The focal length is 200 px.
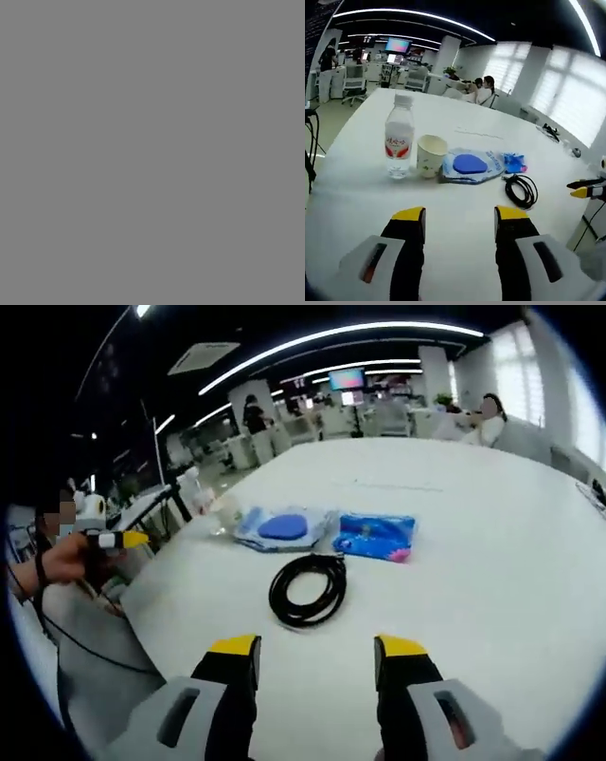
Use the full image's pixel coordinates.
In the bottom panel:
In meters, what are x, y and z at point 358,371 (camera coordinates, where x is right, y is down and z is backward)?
(0.747, -2.710, -2.293)

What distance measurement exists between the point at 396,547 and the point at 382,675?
0.248 m

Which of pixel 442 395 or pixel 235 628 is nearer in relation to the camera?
pixel 235 628

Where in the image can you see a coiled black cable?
[309,587]

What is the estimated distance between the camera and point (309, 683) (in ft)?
0.578

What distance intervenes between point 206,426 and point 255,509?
5190mm

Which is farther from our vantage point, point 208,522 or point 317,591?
point 208,522

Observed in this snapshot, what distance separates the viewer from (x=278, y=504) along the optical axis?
1.674ft

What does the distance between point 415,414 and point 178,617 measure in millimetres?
3303

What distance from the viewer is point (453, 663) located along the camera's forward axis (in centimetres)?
14.5

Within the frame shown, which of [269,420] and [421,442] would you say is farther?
[269,420]

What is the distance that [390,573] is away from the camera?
0.265 m

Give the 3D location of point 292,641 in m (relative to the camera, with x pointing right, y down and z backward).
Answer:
(-0.024, 0.120, -0.221)

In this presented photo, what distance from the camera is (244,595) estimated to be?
0.970ft

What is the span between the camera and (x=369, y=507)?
40.8cm

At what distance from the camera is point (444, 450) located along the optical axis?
0.624 m

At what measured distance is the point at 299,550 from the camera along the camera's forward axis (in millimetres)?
348

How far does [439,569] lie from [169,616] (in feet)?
1.511
